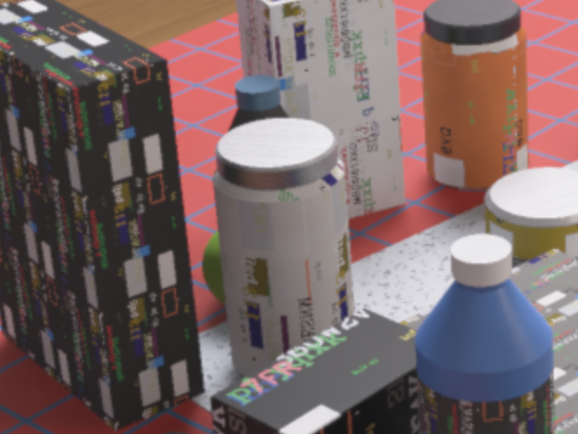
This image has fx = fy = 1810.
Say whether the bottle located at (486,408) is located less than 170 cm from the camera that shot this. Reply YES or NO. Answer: YES
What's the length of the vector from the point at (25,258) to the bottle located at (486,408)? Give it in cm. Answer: 34
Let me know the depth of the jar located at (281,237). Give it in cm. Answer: 105
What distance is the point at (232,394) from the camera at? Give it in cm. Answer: 96
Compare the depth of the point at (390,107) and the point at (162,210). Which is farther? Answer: point at (390,107)
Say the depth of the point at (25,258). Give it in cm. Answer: 111
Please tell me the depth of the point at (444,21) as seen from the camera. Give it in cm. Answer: 127
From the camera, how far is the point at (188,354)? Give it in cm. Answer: 108
